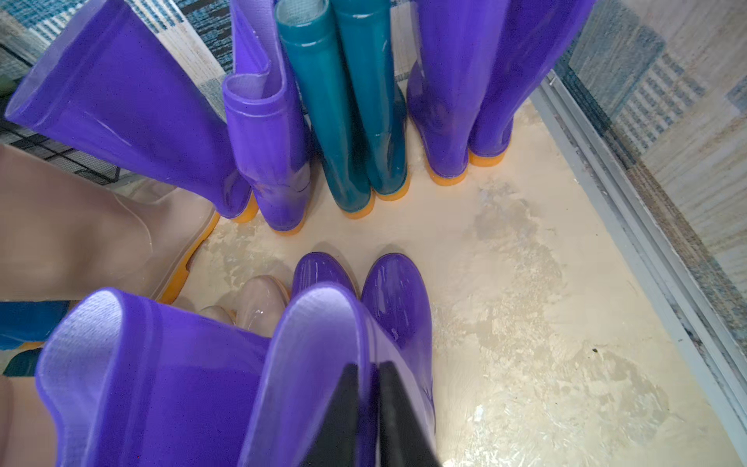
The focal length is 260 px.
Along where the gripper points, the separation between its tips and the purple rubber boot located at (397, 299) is 19 centimetres.
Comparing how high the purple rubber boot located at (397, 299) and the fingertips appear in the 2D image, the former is higher.
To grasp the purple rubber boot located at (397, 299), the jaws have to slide right.
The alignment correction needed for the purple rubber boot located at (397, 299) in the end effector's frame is 3 centimetres to the right and 12 centimetres down.
